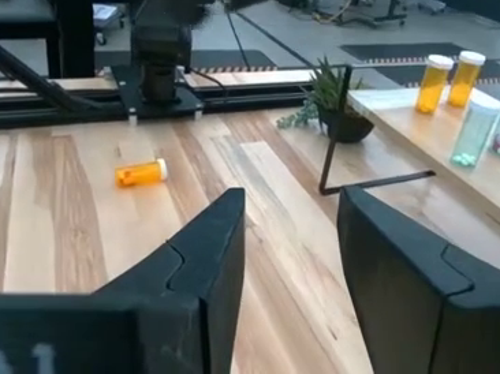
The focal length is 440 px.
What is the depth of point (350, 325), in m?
0.410
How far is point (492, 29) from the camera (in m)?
5.216
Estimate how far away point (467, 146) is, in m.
0.397
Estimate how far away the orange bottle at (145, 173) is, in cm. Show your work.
True size ≈ 6.4 cm
Endpoints: (117, 180), (167, 168)
Size in the image = √((167 − 117)² + (180 − 168)²) = 51 px
Depth = focal length × true size / size in the image = 440 × 6.4 / 51 = 55.2 cm
